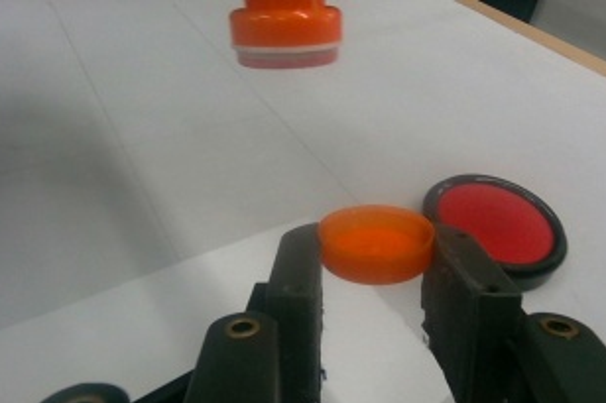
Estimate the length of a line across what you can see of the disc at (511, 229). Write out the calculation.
Physical size: about 6.6 cm
Edges: (447, 179), (557, 265)
Size in pixels = sqrt((557 - 447)^2 + (265 - 179)^2) = 140 px
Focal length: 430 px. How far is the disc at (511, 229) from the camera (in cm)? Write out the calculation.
Distance from the camera = focal length * physical size / size in pixels = 430 * 6.6 / 140 = 20.3 cm
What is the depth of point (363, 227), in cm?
9.8
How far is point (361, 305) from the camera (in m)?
0.174
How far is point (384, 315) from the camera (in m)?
0.173
